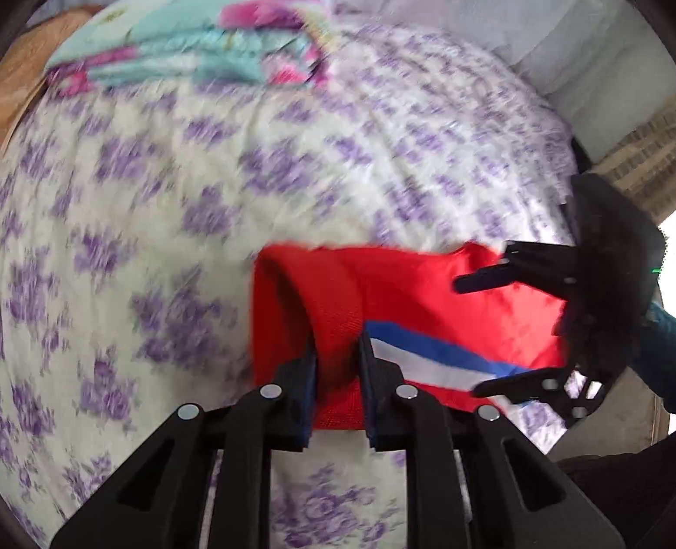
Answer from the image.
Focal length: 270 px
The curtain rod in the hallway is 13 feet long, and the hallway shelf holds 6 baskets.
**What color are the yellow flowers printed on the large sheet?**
They're purple, not yellow.

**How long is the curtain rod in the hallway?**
13 feet

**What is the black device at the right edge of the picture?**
Another gripper

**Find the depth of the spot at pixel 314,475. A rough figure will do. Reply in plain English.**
The camera sees the spot at pixel 314,475 at a depth of 14cm.

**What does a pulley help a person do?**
A pulley helps a person lift heavy loads by changing the direction of the pull or reducing the effort needed.

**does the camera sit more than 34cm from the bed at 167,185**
Nope.

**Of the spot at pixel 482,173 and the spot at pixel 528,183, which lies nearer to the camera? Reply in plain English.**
Out of the spot at pixel 482,173 and the spot at pixel 528,183, closest to the camera is the spot at pixel 482,173.

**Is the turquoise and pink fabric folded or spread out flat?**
The turquoise and pink fabric is folded.

